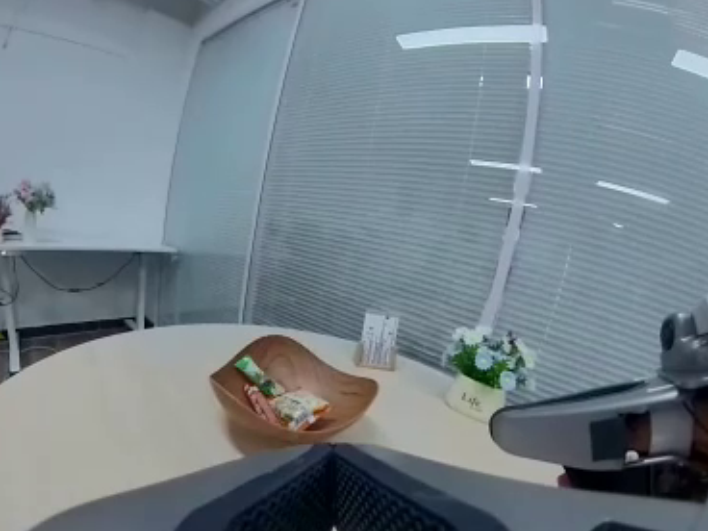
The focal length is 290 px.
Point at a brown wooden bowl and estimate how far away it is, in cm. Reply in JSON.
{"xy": [283, 358], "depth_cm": 52.3}
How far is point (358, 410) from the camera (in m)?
0.414
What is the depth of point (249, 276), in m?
1.423
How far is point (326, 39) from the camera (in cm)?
105.6
